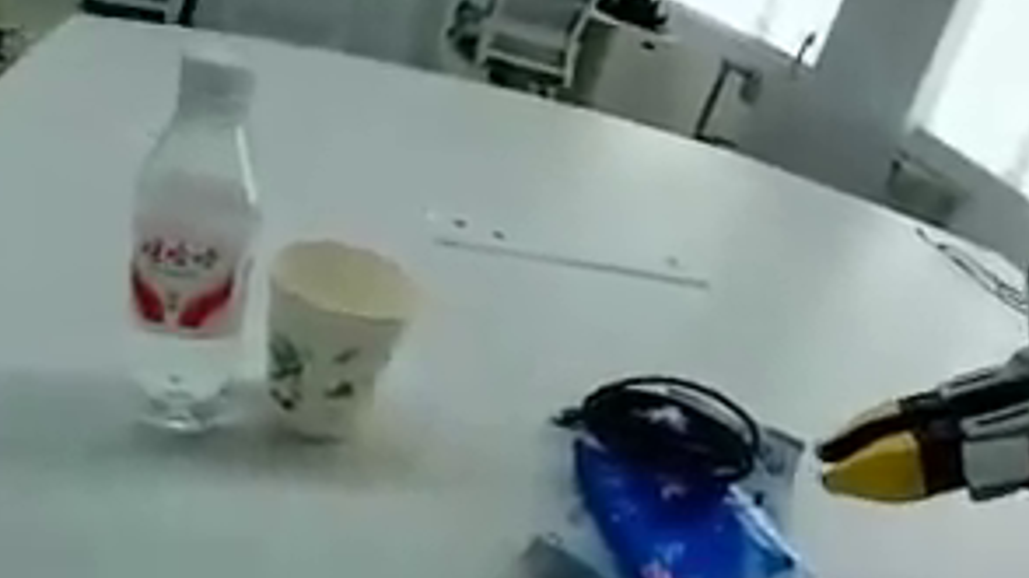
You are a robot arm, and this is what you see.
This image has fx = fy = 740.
The longest side of the paper cup is approximately 93 millimeters.
A gripper closing on the paper cup needs an opening of about 59 millimeters.
